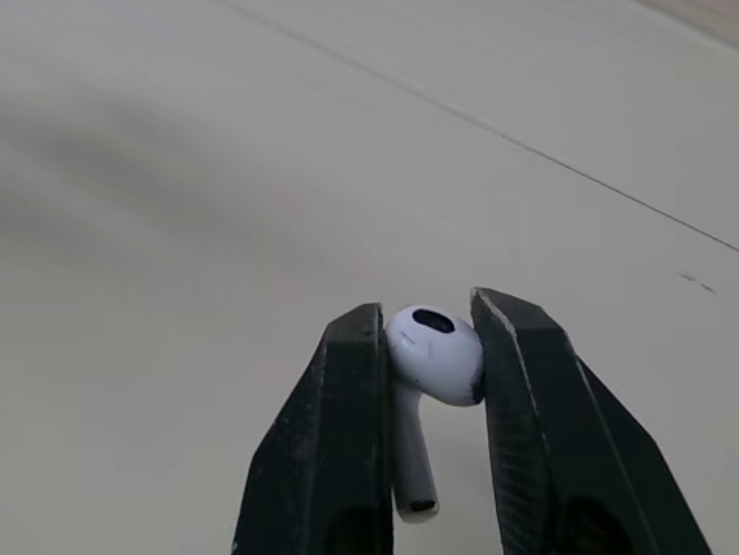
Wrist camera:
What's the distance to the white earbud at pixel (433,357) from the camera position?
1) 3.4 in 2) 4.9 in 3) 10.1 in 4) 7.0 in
1)
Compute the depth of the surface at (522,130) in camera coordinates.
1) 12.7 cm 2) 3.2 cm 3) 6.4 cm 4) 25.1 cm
4)
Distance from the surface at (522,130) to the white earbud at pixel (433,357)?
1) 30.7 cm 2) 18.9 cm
2)
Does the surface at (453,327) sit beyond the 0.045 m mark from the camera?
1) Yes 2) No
1)
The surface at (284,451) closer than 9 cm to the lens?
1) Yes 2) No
1)
